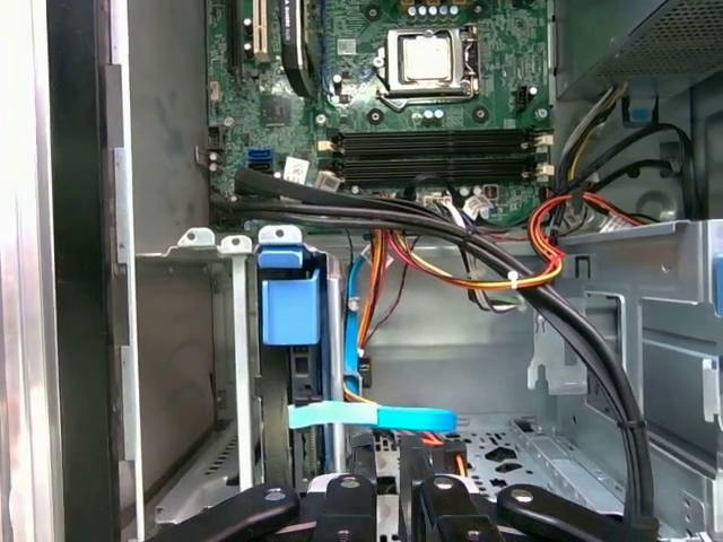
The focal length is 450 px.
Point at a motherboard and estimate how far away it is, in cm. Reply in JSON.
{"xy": [357, 96], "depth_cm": 31.9}
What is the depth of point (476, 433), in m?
0.33
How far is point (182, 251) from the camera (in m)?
0.19
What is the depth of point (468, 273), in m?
0.27
